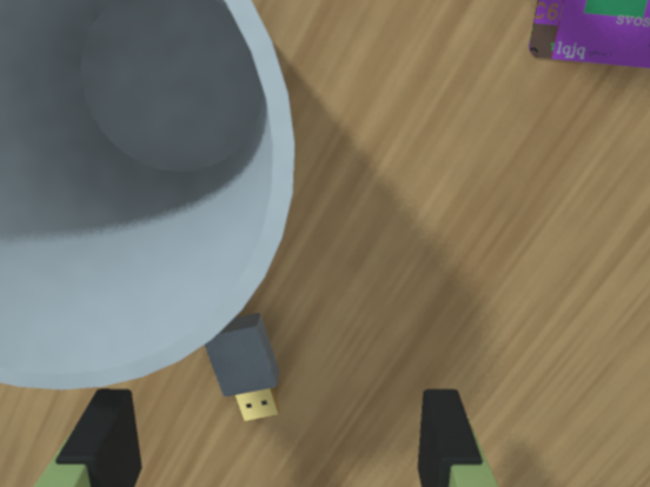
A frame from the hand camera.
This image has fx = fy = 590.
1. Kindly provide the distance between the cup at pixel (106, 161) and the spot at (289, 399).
9.9 cm
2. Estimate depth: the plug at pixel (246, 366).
18.8 cm
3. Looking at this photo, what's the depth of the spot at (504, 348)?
19.4 cm
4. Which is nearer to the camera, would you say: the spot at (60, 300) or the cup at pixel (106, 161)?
the spot at (60, 300)
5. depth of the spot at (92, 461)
10.8 cm
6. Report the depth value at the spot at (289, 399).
20.3 cm
